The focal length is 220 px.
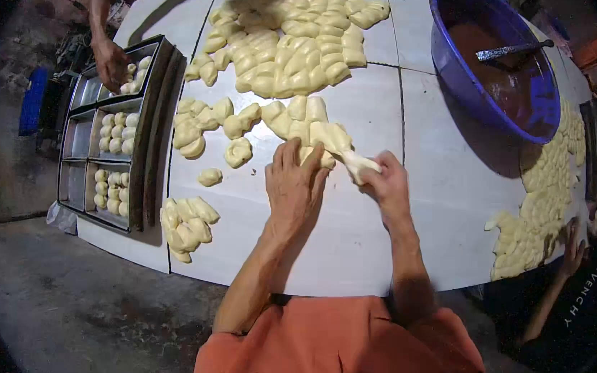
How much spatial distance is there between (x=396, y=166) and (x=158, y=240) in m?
0.524

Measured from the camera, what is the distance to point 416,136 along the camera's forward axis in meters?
0.392

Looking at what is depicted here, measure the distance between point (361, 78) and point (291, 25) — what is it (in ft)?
0.663

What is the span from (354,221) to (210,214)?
0.922 feet

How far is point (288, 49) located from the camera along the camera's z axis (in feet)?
1.302

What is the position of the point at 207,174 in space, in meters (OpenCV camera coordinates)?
(-0.181, -0.024, 0.412)

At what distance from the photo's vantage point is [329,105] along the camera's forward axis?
41.3cm

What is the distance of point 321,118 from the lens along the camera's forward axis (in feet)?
1.316

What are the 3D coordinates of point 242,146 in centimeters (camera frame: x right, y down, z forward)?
(-10.9, -7.8, 41.4)

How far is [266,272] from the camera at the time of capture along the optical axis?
0.341m

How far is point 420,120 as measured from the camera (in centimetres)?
39.1

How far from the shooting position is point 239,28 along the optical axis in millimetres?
419

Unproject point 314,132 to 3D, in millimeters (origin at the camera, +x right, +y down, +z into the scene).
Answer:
(30, -100, 400)

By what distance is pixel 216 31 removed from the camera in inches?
16.56

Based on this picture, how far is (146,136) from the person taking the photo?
0.388 metres
